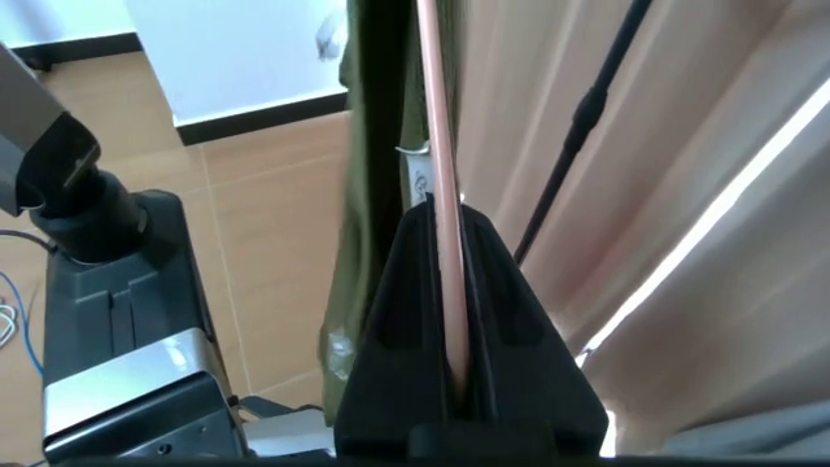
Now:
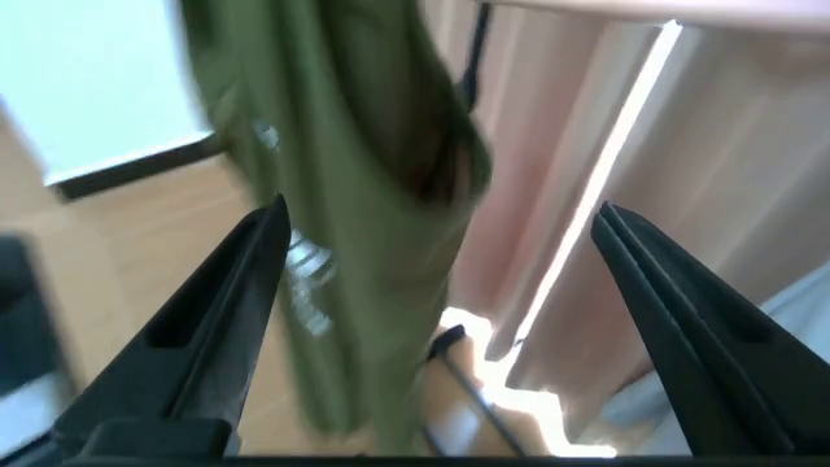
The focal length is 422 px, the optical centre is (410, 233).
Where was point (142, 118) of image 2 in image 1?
[256, 75]
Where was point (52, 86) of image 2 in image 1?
[187, 40]
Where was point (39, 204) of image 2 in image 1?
[165, 144]
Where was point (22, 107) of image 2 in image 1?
[162, 57]
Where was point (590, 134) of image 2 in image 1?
[715, 168]
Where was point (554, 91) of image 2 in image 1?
[683, 118]
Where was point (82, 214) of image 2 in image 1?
[197, 159]
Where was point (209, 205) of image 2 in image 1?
[305, 165]
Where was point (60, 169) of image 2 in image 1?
[184, 115]
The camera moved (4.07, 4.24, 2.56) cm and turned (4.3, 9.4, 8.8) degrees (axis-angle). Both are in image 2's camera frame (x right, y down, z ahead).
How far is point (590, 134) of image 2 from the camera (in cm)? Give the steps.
Same point in image 1: (715, 168)
Lens distortion: small
Without the rotation = (715, 168) rotated by (-4.3, -9.4, -8.8) degrees = (608, 168)
Parallax in y = 168 - 134 = 34 px
Pixels from centre = 168 - 233 = -65 px
Depth = (focal length * move down - pixels from centre * move ahead) / parallax = (422 * 4.24 - (-65) * 2.56) / 34 = (1789.28 - (-166.4)) / 34 = 1955.68 / 34 = 57.5 cm
